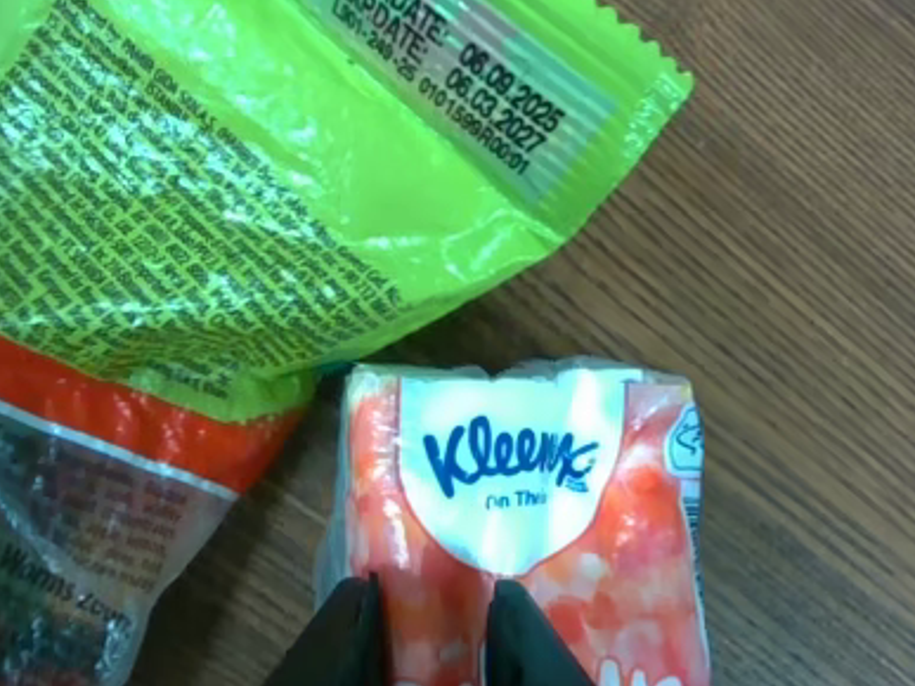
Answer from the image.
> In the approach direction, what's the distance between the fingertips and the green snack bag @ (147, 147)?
2.6 centimetres
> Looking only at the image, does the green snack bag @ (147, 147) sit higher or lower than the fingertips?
higher
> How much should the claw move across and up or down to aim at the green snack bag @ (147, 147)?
left 3.6 centimetres, then up 5.2 centimetres
